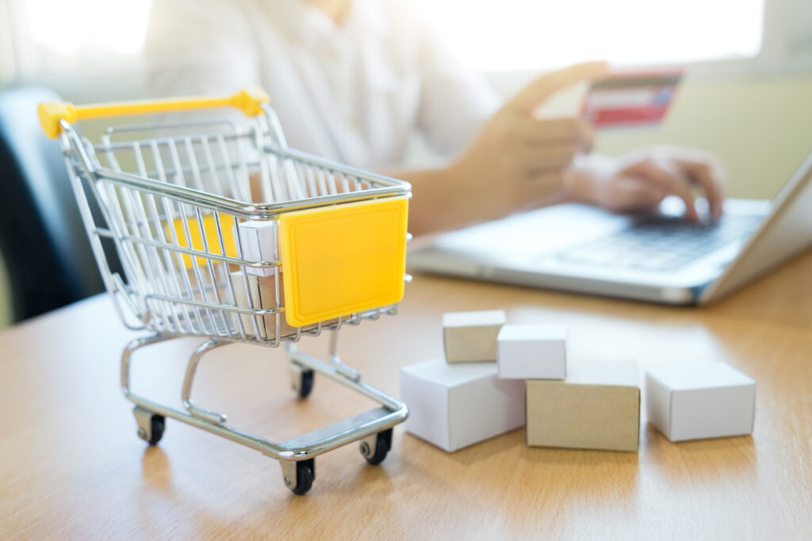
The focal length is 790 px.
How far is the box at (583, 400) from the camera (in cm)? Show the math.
Endpoints: (525, 406), (641, 406)
Actual size ≈ 4.0 cm
Apparent size = 641 − 525 = 116 px
Distance = focal length × actual size / apparent size = 790 × 4.0 / 116 = 27.2 cm
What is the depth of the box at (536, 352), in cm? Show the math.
Endpoints: (497, 352), (566, 352)
Actual size ≈ 2.4 cm
Apparent size = 566 − 497 = 69 px
Distance = focal length × actual size / apparent size = 790 × 2.4 / 69 = 27.5 cm
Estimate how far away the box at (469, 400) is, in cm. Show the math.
Endpoints: (400, 396), (525, 396)
Actual size ≈ 4.5 cm
Apparent size = 525 − 400 = 125 px
Distance = focal length × actual size / apparent size = 790 × 4.5 / 125 = 28.4 cm
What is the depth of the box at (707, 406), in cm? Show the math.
Endpoints: (646, 402), (755, 402)
Actual size ≈ 3.8 cm
Apparent size = 755 − 646 = 109 px
Distance = focal length × actual size / apparent size = 790 × 3.8 / 109 = 27.5 cm
